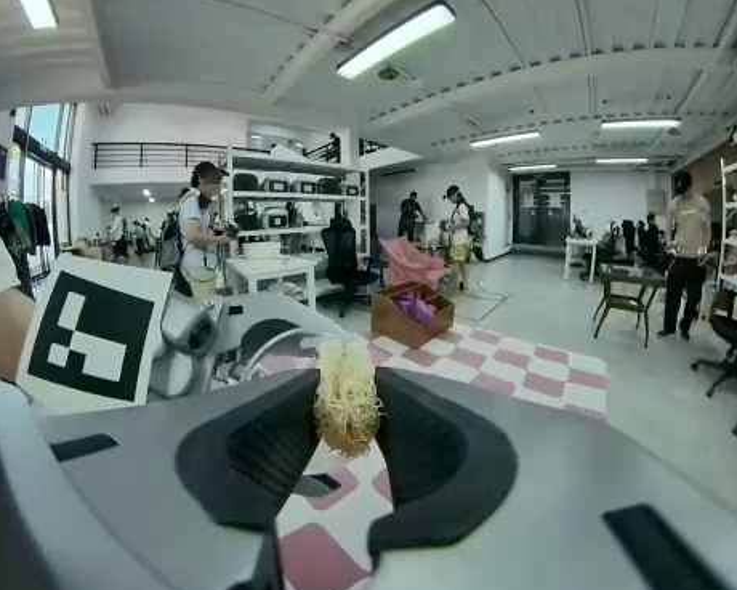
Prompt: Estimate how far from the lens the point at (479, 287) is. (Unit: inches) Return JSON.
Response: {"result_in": 148.7}

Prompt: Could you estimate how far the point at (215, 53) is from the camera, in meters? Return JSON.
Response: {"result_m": 1.442}

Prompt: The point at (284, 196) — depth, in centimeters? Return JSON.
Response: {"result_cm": 261.1}

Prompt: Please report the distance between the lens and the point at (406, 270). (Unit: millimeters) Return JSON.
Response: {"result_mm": 2899}

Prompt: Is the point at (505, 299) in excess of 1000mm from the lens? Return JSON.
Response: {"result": true}

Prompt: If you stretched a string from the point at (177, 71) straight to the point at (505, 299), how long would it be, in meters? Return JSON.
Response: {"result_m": 5.201}

